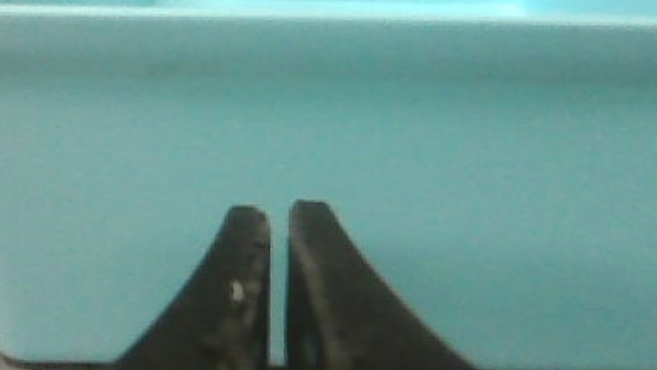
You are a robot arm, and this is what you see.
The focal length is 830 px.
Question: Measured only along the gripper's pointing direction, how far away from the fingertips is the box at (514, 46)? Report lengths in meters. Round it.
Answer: roughly 0.07 m

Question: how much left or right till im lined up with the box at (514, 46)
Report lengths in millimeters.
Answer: right: 52 mm

